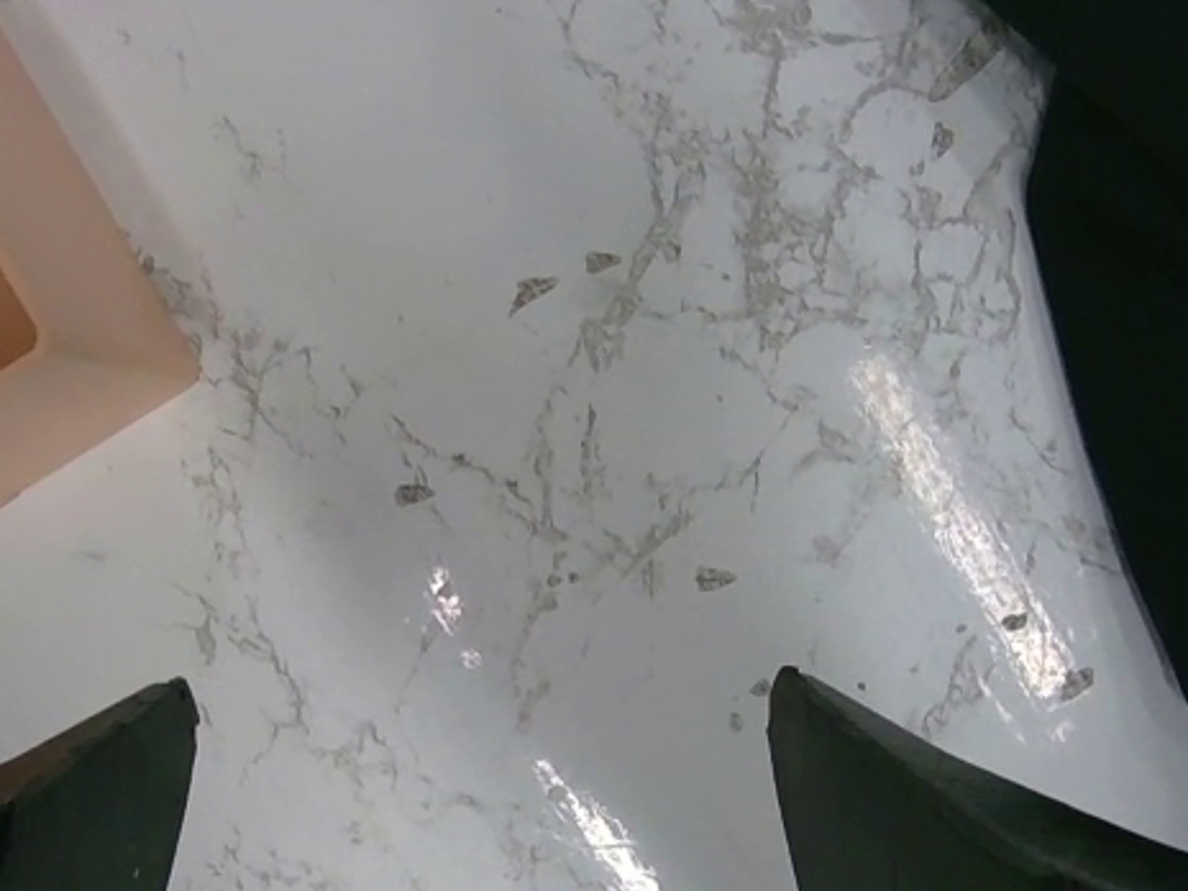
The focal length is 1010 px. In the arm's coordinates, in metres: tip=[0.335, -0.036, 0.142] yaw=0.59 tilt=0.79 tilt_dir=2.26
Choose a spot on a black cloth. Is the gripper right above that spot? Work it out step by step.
Black cloth: at (1158, 190)
Going straight down, the gripper lands at: (527, 599)
Gap right in the picture ~ 0.150 m
Gap up in the picture ~ 0.100 m
Picture right, in the arm's axes = (cos(yaw), sin(yaw)) = (cos(0.59), sin(0.59)) = (0.831, 0.556)
Picture up, in the arm's axes = (-sin(yaw), cos(yaw)) = (-0.556, 0.831)
Move = gap right * picture right + gap up * picture up = 0.150 * (0.831, 0.556) + 0.100 * (-0.556, 0.831) = (0.069, 0.167) m
Target = tip + move = (0.335, -0.036) + (0.069, 0.167) = (0.404, 0.131) m
Length of the move = sqrt(0.069**2 + 0.167**2) = 0.181 m
Lined up (within 0.02 m)? 0.181 >= 0.02, so no
